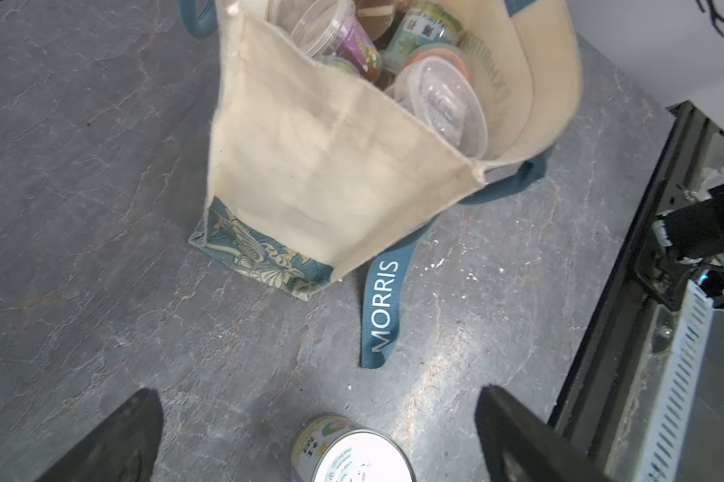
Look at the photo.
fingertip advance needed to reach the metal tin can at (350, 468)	0.067m
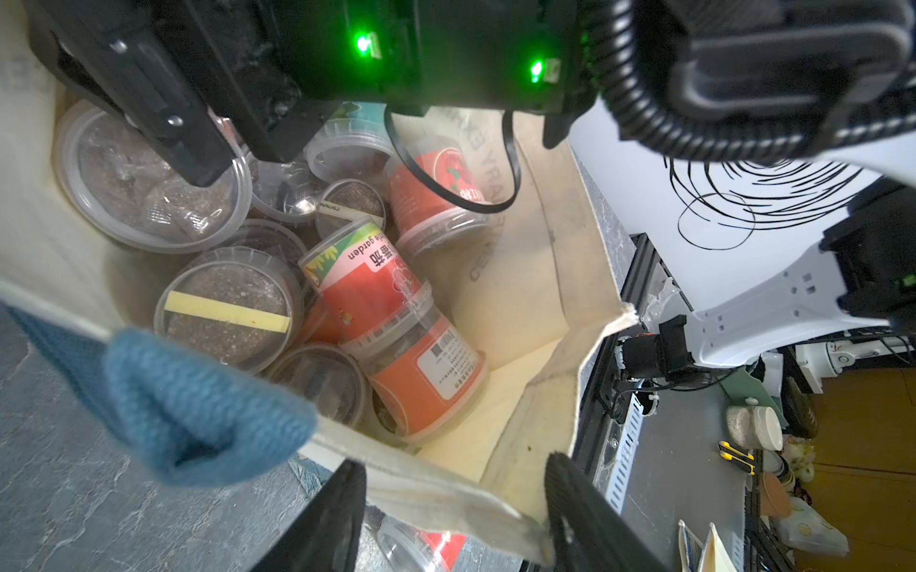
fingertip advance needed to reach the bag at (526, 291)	0.143m
